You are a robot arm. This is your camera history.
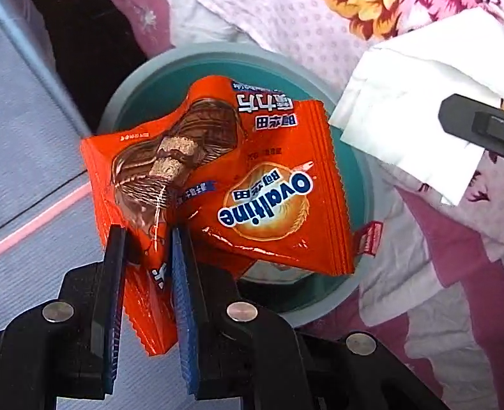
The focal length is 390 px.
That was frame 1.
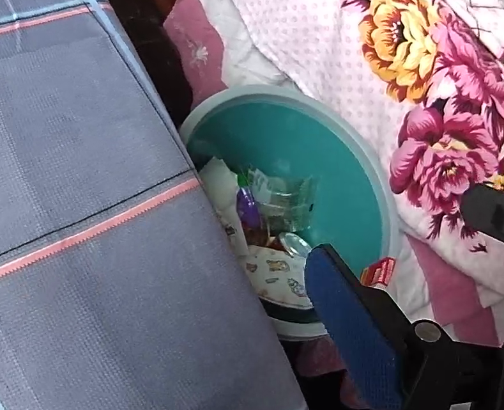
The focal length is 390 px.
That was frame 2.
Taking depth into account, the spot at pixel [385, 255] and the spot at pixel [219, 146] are 210 mm apart.
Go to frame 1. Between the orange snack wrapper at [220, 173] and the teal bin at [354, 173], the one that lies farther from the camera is the teal bin.
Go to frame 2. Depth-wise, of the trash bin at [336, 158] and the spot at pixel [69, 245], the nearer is the spot at pixel [69, 245].
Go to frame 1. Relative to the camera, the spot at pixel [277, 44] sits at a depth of 388 mm.
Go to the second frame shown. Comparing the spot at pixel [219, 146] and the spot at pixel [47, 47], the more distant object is the spot at pixel [219, 146].
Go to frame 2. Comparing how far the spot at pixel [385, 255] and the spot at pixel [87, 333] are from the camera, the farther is the spot at pixel [385, 255].
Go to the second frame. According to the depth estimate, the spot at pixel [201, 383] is 190 mm from the camera.
